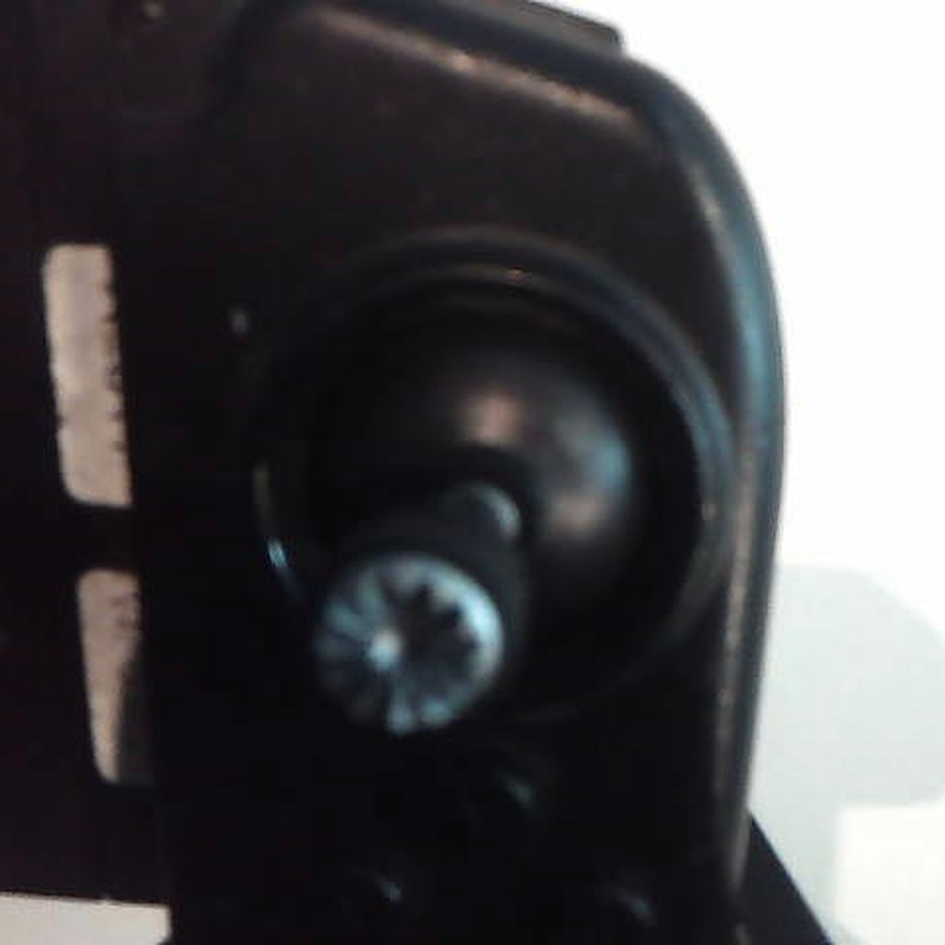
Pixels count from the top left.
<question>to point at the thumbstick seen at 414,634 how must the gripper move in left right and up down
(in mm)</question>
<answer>left: 3, up: 42</answer>
